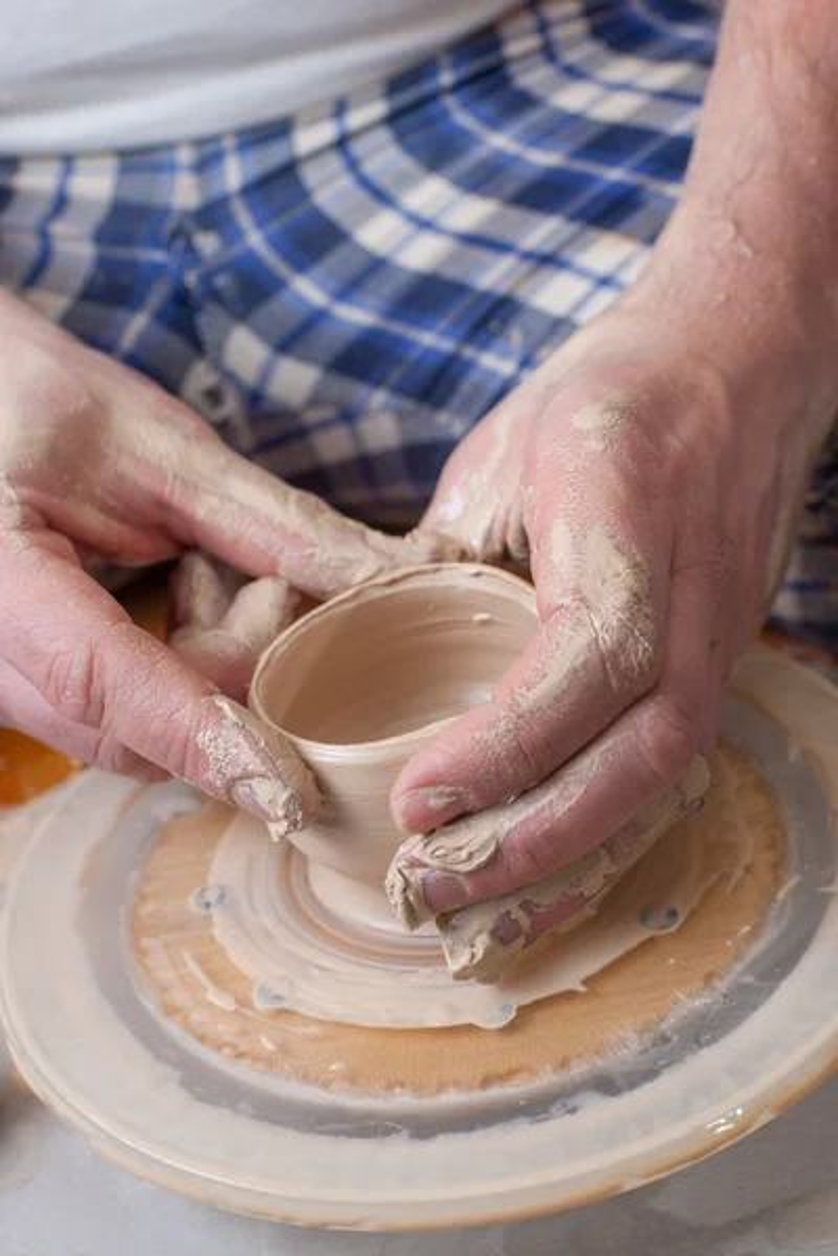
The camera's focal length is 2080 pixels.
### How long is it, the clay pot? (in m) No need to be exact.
Somewhere around 0.08m.

